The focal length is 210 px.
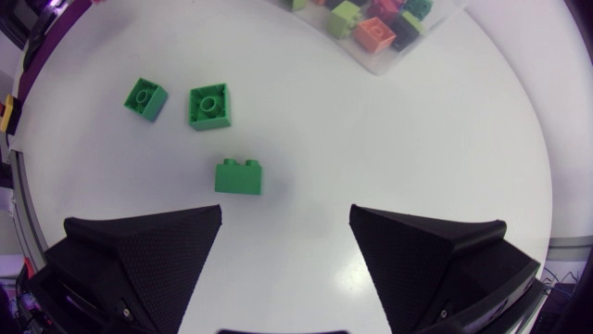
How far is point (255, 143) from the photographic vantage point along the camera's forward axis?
17.4 centimetres

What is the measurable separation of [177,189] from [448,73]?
0.346 meters

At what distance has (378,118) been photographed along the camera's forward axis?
7.29 inches

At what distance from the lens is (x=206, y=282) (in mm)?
148

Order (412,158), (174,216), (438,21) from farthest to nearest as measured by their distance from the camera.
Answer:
(412,158) → (438,21) → (174,216)

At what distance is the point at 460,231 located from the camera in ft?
0.138

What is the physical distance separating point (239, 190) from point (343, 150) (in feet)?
0.307

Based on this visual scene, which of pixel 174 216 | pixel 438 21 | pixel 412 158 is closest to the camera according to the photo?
pixel 174 216

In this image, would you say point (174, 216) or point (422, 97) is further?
point (422, 97)

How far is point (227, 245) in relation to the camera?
6.15 inches

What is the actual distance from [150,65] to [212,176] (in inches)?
5.92

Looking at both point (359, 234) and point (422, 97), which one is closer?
point (359, 234)

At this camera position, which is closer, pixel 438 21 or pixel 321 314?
pixel 438 21

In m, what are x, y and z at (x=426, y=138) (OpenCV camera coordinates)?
(0.144, -0.018, 0.185)

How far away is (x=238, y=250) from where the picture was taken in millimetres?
156

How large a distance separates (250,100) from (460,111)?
0.254 meters

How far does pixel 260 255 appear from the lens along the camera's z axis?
0.157 m

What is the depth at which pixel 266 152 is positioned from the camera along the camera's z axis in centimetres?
17.3

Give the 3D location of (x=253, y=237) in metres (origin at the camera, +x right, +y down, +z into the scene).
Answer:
(-0.028, 0.065, 0.159)

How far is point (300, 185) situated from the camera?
0.169 metres

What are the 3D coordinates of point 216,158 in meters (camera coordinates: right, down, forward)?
(-0.060, 0.002, 0.169)

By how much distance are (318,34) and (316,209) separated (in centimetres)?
17.8

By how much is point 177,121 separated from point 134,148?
0.177ft
